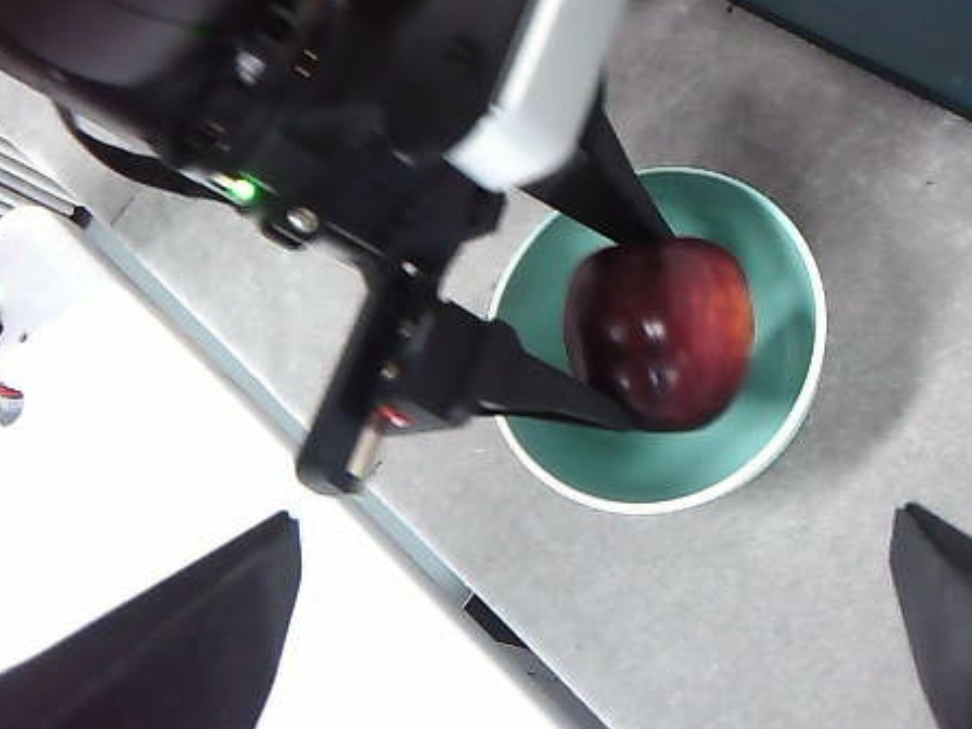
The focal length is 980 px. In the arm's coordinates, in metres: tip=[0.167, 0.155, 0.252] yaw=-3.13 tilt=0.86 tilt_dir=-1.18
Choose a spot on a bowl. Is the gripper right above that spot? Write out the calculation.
Bowl: pixel (775, 267)
Where the gripper would land: (876, 659)
Gap right in the picture ≈ -0.014 m
Gap up in the picture ≈ 0.123 m
Picture right, in the arm's axes = (cos(yaw), sin(yaw)) = (cos(-3.13), sin(-3.13)) = (-1.000, -0.012)
Picture up, in the arm's axes = (-sin(yaw), cos(yaw)) = (0.012, -1.000)
Move = gap right × picture right + gap up × picture up = -0.014 × (-1.000, -0.012) + 0.123 × (0.012, -1.000) = (0.015, -0.123) m
New position = tip + move = (0.167, 0.155) + (0.015, -0.123) = (0.182, 0.032) m
Distance to move = √(0.015² + (-0.123)²) = 0.124 m
Lined up (within 0.02 m)? 0.124 ≥ 0.02, so no
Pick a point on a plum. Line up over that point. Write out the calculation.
Plum: pixel (660, 333)
Where the gripper would land: (876, 659)
Gap right in the picture ≈ -0.037 m
Gap up in the picture ≈ 0.082 m
Picture right, in the arm's axes = (cos(yaw), sin(yaw)) = (cos(-3.13), sin(-3.13)) = (-1.000, -0.012)
Picture up, in the arm's axes = (-sin(yaw), cos(yaw)) = (0.012, -1.000)
Move = gap right × picture right + gap up × picture up = -0.037 × (-1.000, -0.012) + 0.082 × (0.012, -1.000) = (0.038, -0.082) m
New position = tip + move = (0.167, 0.155) + (0.038, -0.082) = (0.205, 0.073) m
Distance to move = √(0.038² + (-0.082)²) = 0.090 m
Already lined up (within 0.02 m)? 0.090 ≥ 0.02, so no
